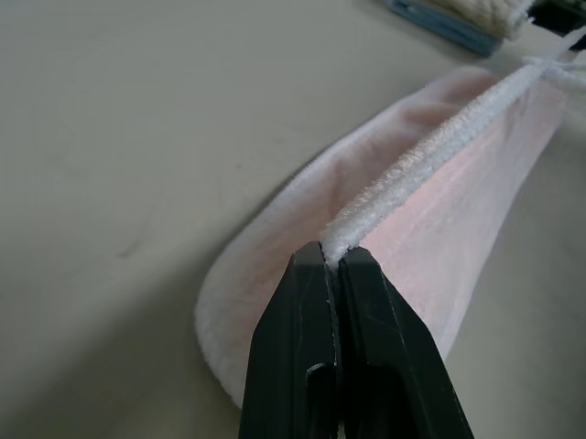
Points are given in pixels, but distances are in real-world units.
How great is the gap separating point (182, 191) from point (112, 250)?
49 millimetres

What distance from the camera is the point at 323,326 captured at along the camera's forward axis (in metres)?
0.063

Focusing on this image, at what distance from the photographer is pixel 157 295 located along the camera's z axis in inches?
6.11

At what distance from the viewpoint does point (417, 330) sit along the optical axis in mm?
65

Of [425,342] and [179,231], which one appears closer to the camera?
[425,342]

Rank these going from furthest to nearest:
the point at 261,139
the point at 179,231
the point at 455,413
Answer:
the point at 261,139 → the point at 179,231 → the point at 455,413

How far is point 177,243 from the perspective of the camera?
175mm

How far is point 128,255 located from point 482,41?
0.523 meters

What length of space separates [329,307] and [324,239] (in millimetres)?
24

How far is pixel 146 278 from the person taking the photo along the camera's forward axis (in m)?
0.159

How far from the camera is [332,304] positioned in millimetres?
70

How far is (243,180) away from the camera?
0.212 m

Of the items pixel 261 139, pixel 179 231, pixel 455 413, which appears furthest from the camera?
pixel 261 139

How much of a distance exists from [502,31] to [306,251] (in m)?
0.519

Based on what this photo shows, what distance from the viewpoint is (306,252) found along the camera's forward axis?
0.083m

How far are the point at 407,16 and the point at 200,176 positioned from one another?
42.5cm

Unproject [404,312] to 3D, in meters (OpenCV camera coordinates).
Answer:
(0.021, 0.017, 0.068)

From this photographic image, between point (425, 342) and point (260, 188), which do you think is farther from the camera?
point (260, 188)

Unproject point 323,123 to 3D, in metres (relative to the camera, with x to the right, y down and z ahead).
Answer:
(0.022, -0.073, 0.266)

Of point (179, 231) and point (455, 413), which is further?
point (179, 231)

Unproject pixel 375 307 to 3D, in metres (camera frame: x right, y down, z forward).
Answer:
(0.015, 0.016, 0.067)

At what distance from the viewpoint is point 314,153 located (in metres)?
0.242
